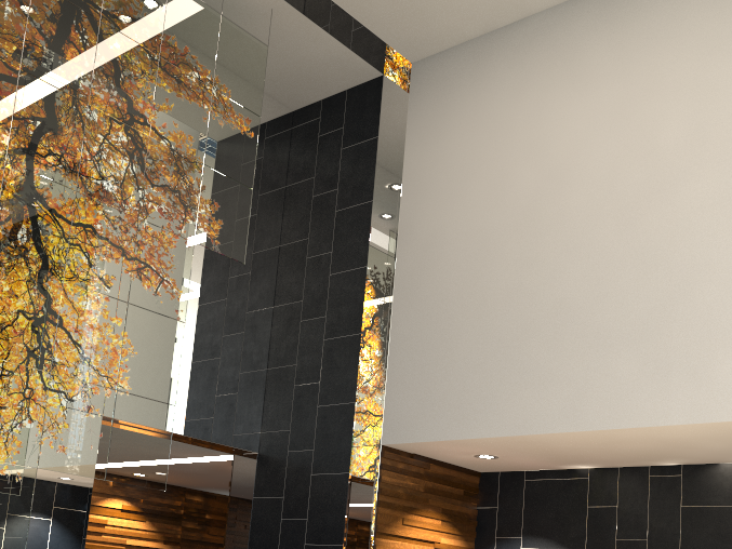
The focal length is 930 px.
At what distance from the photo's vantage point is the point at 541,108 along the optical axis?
22.7ft

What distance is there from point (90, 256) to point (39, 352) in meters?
0.71

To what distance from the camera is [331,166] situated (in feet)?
27.1

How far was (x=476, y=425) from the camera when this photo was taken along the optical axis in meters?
6.39

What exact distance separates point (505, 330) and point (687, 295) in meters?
1.29

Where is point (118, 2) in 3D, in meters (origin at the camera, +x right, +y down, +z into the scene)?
(-1.57, -1.68, 6.38)

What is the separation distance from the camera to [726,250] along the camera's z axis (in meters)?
5.62

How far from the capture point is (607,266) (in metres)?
6.12

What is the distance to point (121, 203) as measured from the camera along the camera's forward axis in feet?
20.0

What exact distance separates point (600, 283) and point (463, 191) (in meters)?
1.47

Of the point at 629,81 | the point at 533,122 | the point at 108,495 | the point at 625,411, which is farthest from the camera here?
the point at 108,495

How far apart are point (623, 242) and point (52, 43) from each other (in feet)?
12.1

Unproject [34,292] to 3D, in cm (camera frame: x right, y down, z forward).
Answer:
(-192, 11, 549)

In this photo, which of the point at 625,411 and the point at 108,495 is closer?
the point at 625,411

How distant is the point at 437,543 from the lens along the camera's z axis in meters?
7.19

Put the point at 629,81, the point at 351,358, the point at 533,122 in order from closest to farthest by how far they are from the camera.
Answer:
the point at 629,81 → the point at 533,122 → the point at 351,358

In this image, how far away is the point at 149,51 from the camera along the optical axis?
256 inches

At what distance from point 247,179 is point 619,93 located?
2.62 metres

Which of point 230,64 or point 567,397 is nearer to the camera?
point 567,397

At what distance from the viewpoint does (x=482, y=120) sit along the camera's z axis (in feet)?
23.8

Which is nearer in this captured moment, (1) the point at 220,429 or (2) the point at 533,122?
(2) the point at 533,122

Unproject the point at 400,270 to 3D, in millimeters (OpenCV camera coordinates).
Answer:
(268, -19, 7339)

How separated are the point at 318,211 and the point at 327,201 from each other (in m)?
0.12
